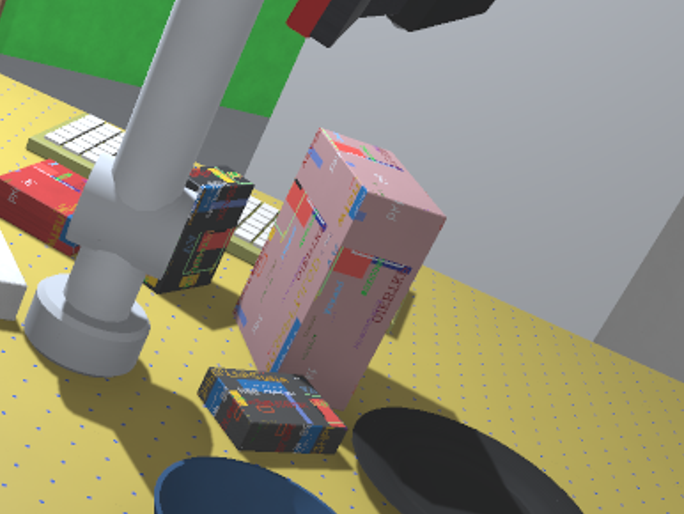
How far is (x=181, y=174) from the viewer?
0.739 m

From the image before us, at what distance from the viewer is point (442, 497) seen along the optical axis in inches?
32.92

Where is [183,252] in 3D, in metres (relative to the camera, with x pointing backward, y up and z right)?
(-0.925, 0.004, -0.119)

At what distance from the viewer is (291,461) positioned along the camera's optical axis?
795 millimetres

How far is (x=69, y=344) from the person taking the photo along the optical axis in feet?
2.494

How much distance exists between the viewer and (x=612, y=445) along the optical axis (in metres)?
1.064

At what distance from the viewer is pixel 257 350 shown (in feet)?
2.948

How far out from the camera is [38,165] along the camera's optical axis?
973mm

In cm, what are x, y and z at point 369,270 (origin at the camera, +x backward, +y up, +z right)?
(-84.3, -0.9, 1.8)

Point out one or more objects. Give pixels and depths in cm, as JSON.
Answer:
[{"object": "box", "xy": [204, 229], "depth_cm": 93.2}]

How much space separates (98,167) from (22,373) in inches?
5.32

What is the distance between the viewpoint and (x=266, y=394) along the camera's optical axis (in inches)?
31.95
